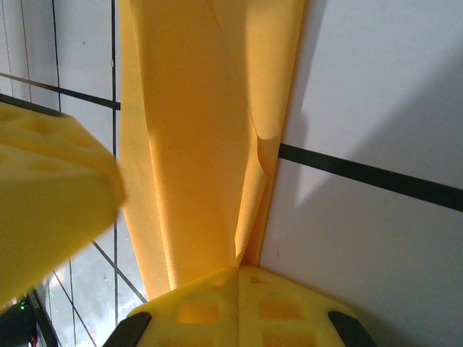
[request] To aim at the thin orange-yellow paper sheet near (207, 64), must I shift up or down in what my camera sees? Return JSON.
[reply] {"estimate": "up"}
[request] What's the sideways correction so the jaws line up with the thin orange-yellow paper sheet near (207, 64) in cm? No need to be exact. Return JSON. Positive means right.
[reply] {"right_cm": -1}
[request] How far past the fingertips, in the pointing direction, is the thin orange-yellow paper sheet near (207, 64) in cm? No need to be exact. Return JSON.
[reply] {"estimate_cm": 2}
